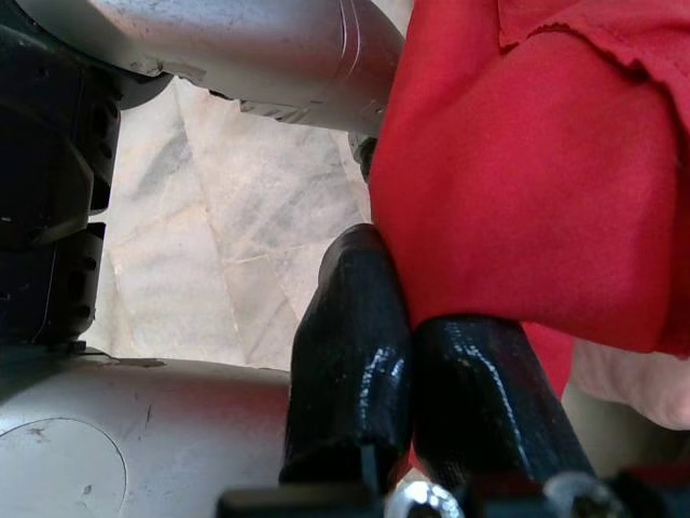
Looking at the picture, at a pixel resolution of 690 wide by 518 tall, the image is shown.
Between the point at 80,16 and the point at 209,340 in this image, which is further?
the point at 209,340

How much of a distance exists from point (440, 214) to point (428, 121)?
0.024 m

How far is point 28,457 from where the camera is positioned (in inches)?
5.43

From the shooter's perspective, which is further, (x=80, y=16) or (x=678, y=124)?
(x=80, y=16)

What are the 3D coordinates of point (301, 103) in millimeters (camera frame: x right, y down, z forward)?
(-26, -90, 261)

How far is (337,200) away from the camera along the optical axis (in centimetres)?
78.0

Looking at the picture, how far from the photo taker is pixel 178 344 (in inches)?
33.14

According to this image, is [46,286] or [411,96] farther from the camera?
[46,286]

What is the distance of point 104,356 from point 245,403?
0.204 feet

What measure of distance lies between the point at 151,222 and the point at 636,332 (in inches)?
37.69

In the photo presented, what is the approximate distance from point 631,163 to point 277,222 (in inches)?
30.37

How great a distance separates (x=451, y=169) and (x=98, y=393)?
150mm

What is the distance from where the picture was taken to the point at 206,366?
0.641 ft

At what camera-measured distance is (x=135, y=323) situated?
0.882 m

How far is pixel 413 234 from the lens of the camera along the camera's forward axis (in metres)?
0.067

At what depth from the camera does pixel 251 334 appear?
797 millimetres

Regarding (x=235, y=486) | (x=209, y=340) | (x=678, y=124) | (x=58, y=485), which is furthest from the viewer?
(x=209, y=340)

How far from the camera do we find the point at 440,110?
8.0 cm

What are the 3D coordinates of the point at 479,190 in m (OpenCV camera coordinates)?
(0.020, -0.009, 0.063)

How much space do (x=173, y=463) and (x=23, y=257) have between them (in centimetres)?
9.4

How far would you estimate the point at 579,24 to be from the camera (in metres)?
0.073

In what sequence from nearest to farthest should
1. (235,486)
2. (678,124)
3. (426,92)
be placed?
(678,124)
(426,92)
(235,486)

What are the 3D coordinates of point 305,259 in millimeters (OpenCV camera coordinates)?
(-69, 12, 785)
